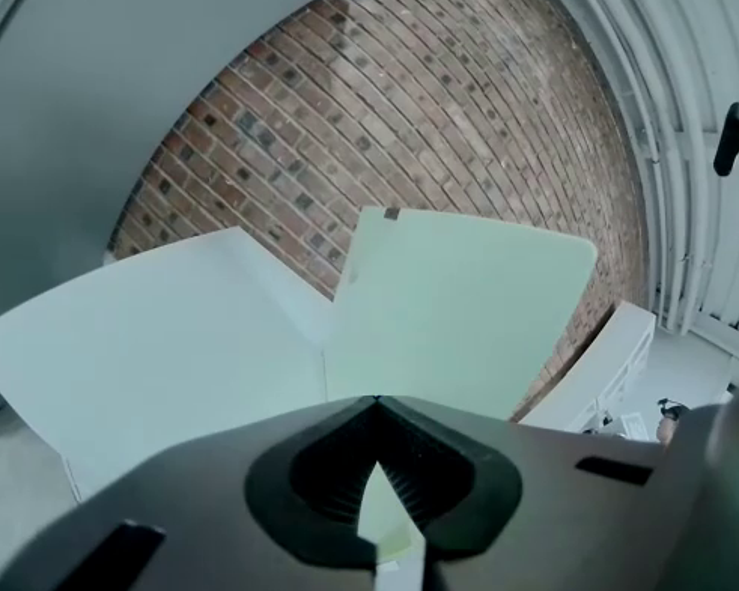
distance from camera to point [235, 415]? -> 196 millimeters
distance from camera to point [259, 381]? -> 259 millimeters
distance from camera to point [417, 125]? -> 557 millimeters
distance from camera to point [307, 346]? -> 406 millimeters
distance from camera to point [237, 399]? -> 213 millimeters
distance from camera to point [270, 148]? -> 517 millimeters
